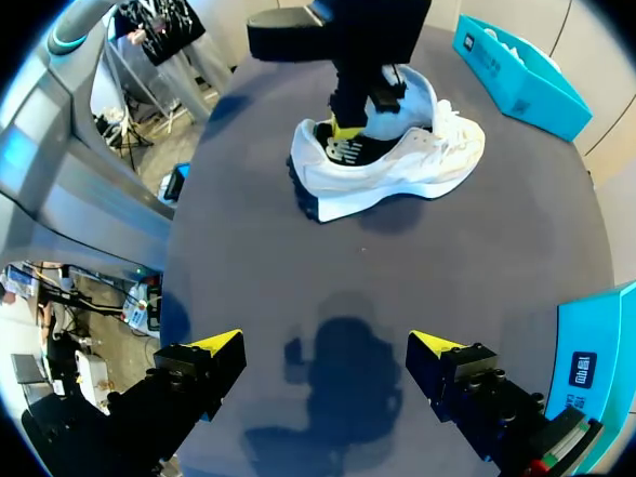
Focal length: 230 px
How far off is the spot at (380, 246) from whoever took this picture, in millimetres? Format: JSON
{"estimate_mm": 274}
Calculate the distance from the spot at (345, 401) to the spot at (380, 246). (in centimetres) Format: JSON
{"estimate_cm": 19.8}
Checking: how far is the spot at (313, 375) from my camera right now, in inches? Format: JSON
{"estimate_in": 9.3}
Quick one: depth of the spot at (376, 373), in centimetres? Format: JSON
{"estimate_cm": 22.6}
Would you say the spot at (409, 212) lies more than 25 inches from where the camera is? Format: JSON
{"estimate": false}
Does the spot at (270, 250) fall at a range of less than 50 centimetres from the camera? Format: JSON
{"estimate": true}
